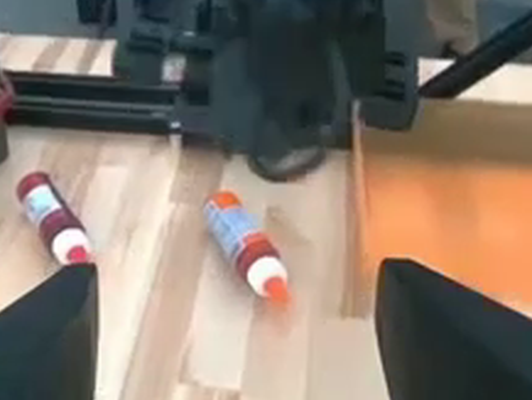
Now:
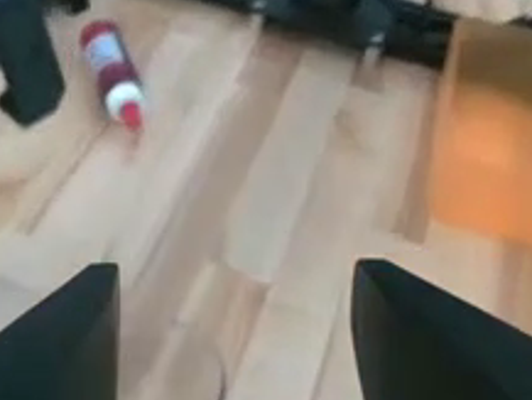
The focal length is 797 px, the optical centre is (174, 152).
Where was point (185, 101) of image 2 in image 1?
[126, 230]
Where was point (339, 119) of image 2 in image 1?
[270, 214]
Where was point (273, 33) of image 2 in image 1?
[193, 147]
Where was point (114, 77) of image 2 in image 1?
[55, 226]
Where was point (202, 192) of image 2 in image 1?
[159, 317]
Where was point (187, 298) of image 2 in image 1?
out of view
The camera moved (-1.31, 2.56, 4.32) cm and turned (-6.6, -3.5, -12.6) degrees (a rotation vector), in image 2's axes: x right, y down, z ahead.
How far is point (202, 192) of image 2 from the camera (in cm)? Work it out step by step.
Same point in image 1: (159, 317)
Lens distortion: small
Without the rotation = (159, 317) rotated by (6.6, 3.5, 12.6) degrees = (182, 222)
Shift in y = 222 - 192 = 30 px
Pixels from centre = 222 - 152 = 70 px
Depth = (focal length * move down - pixels from centre * move ahead) / shift = (797 * 2.56 - 70 * 4.32) / 30 = (2040.32 - 302.4) / 30 = 1737.92 / 30 = 57.9 cm
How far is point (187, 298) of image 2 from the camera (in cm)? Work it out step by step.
Same point in image 1: out of view, so can't triangulate
Estimated depth ≈ 50.2 cm
